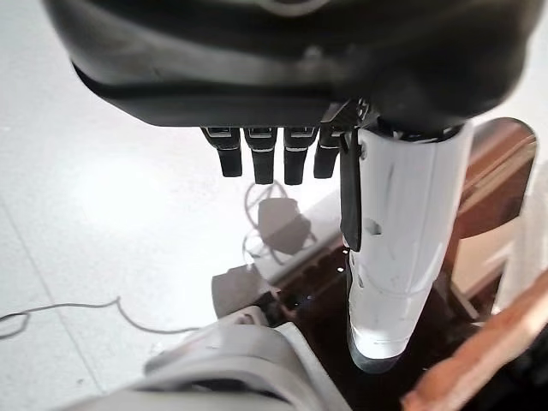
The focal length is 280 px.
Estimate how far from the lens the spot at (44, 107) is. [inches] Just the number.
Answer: 24.5
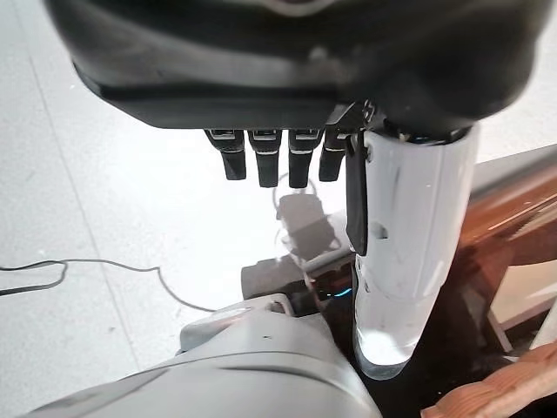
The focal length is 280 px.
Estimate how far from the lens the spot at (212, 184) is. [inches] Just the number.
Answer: 23.8
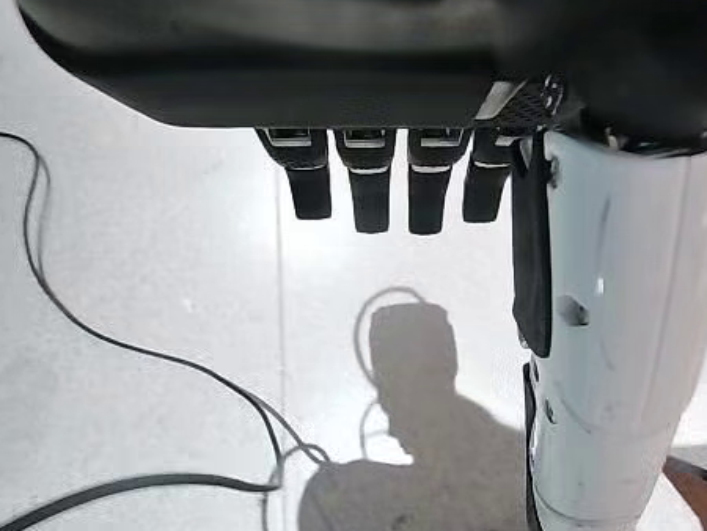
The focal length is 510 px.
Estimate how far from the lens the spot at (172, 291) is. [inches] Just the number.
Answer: 23.1
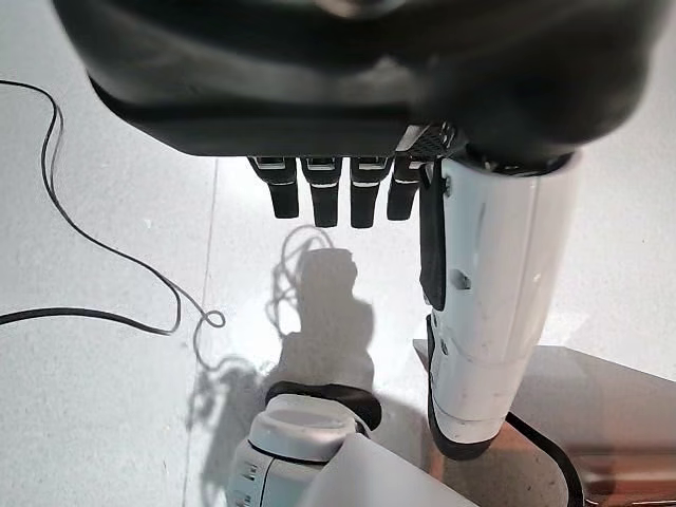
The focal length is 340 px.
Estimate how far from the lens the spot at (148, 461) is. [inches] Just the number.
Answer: 20.7
